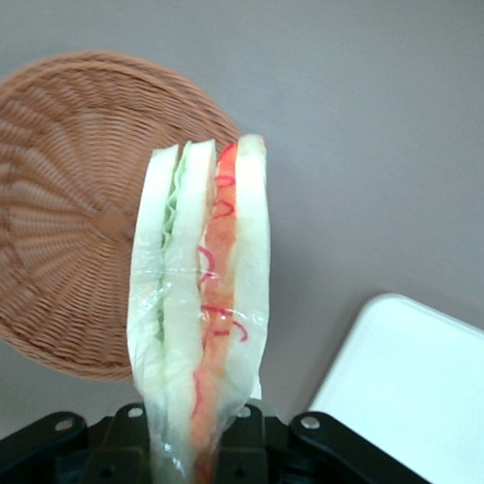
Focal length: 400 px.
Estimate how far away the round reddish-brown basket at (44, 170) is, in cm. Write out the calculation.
Real size ≈ 27.9 cm
Opposite edges: (5, 339), (131, 58)
Size in the image = √((131 − 5)² + (339 − 58)²) = 308 px
Depth = focal length × real size ÷ size in the image = 400 × 27.9 ÷ 308 = 36.2 cm
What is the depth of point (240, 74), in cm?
37.7
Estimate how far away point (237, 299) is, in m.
0.12
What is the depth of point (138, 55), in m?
0.38
